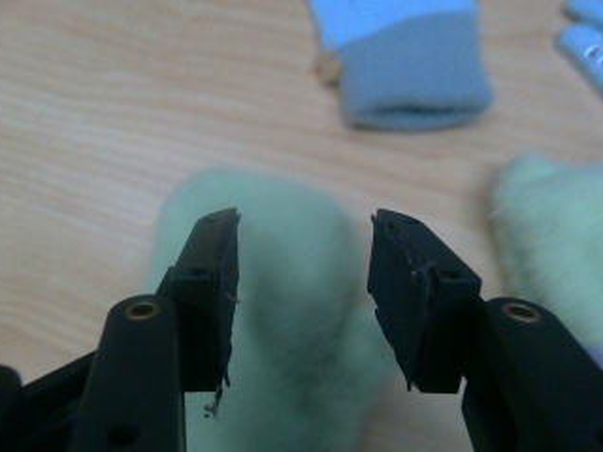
What's the z-distance of the mitten located at (296, 311) from the camera?
131 mm
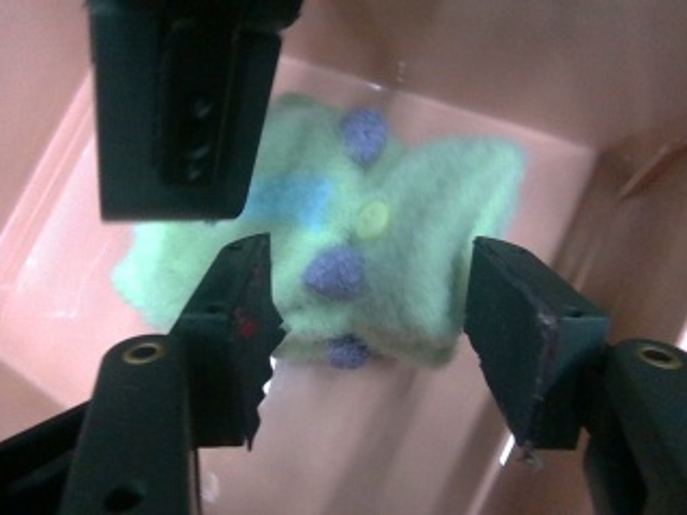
What's the z-distance of the green felt toy located at (378, 247) from the camera?
124 mm
